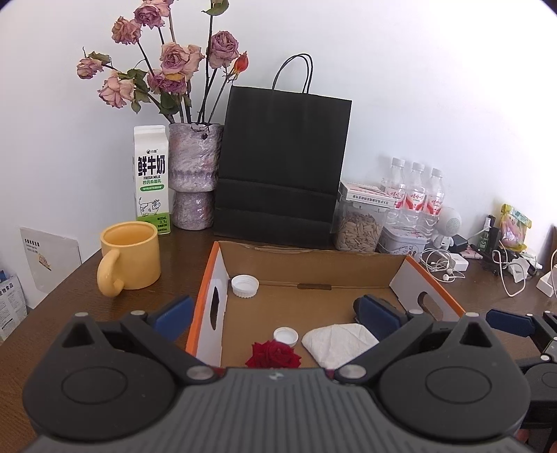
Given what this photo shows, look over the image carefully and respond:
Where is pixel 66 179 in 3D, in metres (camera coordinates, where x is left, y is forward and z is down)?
(0.693, 0.637, -0.177)

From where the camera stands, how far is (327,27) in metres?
0.482

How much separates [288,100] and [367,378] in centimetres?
51.6

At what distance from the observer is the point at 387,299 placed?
15.92 inches

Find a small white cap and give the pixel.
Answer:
(285, 336)

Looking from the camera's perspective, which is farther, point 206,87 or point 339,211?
point 339,211

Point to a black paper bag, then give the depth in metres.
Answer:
[282,167], 0.517 metres

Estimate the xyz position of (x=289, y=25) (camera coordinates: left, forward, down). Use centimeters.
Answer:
(-3.0, 48.5, -50.4)

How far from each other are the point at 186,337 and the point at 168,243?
269 millimetres

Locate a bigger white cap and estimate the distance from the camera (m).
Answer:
(244, 286), 0.378 m

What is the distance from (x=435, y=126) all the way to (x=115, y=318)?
79.9 cm

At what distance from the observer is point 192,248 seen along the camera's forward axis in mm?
496

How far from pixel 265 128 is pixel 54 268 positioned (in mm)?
995

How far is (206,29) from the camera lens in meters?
0.488

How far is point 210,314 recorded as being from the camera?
262mm

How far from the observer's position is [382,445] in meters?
0.034

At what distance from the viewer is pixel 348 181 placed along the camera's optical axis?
0.628 m

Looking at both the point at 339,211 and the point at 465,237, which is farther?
the point at 465,237

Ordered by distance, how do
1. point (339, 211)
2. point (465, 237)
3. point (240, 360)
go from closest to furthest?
point (240, 360) → point (339, 211) → point (465, 237)

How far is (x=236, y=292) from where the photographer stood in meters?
0.371

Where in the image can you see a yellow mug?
(131,260)
